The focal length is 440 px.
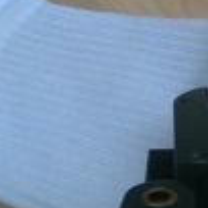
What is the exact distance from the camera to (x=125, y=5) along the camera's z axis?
0.240 m

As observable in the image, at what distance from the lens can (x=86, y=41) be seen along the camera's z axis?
0.143 meters

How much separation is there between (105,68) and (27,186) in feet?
0.129

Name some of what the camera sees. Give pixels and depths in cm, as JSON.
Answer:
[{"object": "ribbed cuff", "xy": [162, 90], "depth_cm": 11.7}]

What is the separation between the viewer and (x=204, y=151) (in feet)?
0.250

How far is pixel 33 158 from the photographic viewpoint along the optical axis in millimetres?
124

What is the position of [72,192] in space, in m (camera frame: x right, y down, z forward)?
(-0.007, 0.022, 0.112)

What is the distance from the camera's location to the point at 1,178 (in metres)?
0.125

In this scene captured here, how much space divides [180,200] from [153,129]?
0.045 m

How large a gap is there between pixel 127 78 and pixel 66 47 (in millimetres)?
30

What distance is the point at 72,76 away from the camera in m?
0.137

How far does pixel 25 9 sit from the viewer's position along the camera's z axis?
0.171 meters

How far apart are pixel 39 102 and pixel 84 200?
0.039 metres

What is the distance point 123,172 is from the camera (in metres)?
0.109

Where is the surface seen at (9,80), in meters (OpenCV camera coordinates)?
(-0.030, -0.008, 0.150)
